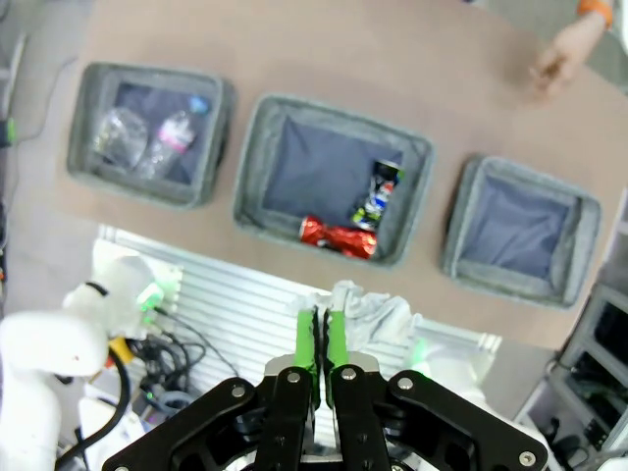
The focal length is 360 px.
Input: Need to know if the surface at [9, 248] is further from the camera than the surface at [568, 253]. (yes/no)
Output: Yes.
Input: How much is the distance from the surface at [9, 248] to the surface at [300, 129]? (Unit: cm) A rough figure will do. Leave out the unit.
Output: 227
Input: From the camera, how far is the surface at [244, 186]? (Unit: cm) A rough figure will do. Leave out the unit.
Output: 58
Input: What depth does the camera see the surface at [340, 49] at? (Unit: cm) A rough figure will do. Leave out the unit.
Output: 55
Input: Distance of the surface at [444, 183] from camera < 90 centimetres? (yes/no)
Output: Yes.
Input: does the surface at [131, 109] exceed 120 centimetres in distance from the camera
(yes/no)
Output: No.
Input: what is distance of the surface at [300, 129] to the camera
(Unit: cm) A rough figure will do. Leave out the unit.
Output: 58
